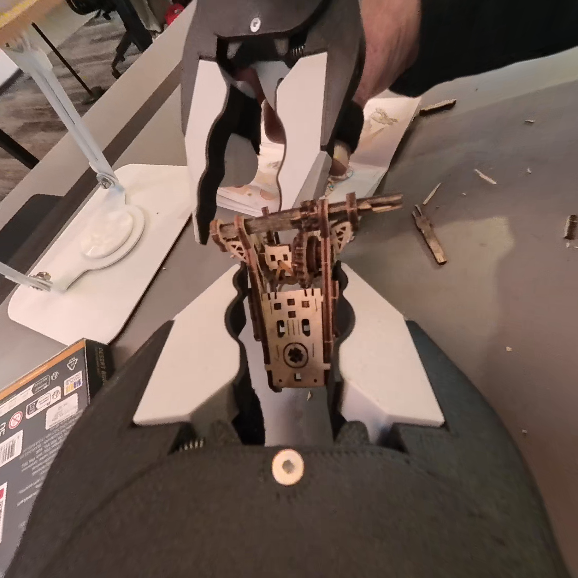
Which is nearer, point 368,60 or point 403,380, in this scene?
point 403,380

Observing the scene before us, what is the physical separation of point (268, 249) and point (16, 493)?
21.4 centimetres

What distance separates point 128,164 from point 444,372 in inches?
16.60

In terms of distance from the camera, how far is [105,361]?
0.206 m

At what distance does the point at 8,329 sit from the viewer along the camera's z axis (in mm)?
262

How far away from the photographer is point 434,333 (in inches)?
6.42

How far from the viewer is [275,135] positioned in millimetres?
185

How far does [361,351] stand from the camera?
0.079 meters

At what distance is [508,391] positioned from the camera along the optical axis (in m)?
0.140

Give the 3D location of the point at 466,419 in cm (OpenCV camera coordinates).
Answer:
(4.3, 3.1, 6.0)

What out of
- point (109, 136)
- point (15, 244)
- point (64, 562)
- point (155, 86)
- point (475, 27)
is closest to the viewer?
point (64, 562)

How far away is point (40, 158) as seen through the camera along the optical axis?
81.86 inches

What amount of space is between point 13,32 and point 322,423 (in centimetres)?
31.7

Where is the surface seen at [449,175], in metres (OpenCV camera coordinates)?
(0.136, -0.095, 0.214)

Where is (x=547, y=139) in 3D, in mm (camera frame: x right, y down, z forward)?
(210, -121, 206)

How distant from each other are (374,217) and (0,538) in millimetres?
320

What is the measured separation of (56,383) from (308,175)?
0.227 m

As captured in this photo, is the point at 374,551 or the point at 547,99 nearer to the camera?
the point at 374,551

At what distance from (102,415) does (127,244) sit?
249mm

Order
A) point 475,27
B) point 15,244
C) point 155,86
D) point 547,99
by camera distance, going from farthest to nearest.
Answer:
point 155,86
point 15,244
point 547,99
point 475,27

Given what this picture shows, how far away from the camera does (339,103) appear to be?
116mm

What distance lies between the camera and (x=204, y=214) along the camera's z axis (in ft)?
0.545

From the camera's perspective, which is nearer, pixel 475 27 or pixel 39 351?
pixel 475 27
